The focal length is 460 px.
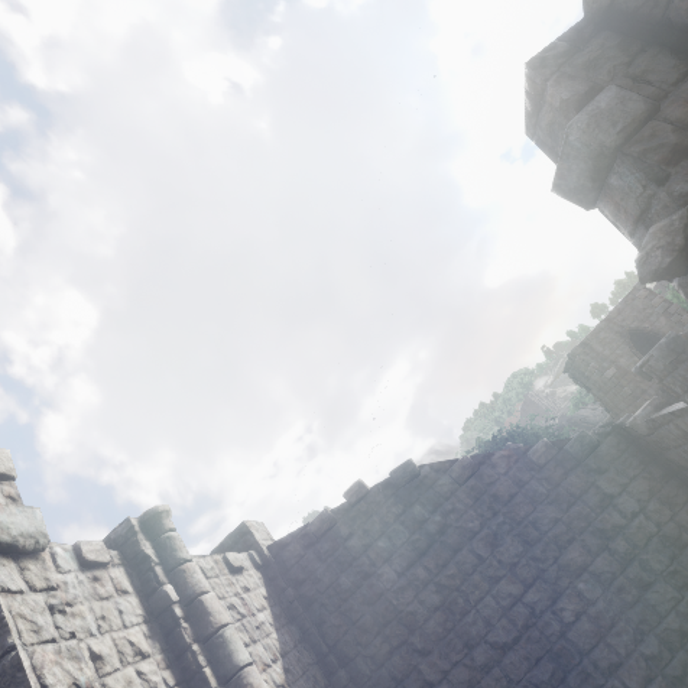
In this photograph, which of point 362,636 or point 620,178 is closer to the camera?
point 620,178

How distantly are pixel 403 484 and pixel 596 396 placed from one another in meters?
24.7

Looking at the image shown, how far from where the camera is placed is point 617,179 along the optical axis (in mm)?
4147

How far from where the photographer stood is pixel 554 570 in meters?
10.9

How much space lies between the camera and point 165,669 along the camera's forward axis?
669cm

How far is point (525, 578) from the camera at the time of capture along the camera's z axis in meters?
10.9

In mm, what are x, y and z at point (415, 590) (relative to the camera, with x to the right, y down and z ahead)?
(1596, 5653, 11344)

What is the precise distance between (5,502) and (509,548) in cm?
1021

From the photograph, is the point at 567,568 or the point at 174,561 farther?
the point at 567,568

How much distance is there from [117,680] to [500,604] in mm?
8120

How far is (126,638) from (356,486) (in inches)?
272

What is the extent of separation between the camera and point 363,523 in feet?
39.9

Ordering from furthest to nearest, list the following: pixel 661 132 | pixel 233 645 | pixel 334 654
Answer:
pixel 334 654
pixel 233 645
pixel 661 132

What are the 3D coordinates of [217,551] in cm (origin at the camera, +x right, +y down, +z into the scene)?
(-341, 543, 1249)

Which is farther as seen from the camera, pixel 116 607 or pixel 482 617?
pixel 482 617

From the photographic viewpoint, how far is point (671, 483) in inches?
437

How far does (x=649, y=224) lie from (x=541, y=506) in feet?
29.5

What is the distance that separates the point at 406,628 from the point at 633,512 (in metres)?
5.68

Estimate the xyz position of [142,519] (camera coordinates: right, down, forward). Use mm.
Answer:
(-3649, 3109, 8316)

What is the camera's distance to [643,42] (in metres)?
4.36

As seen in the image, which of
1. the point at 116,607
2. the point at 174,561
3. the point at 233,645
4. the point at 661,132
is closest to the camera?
the point at 661,132

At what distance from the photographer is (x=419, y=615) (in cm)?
1115

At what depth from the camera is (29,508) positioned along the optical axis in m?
4.72
